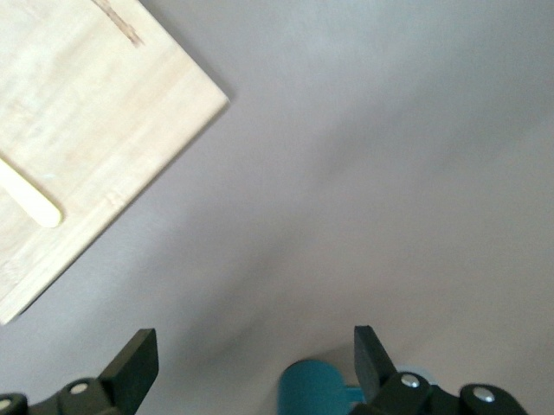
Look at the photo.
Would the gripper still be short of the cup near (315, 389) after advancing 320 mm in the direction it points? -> no
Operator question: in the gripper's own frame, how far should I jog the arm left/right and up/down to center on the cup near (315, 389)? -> Move the gripper 46 mm right and 126 mm down.
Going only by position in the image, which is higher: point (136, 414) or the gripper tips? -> The gripper tips are higher in the image.
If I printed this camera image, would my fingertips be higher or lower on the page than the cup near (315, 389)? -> The fingertips are higher in the camera image.
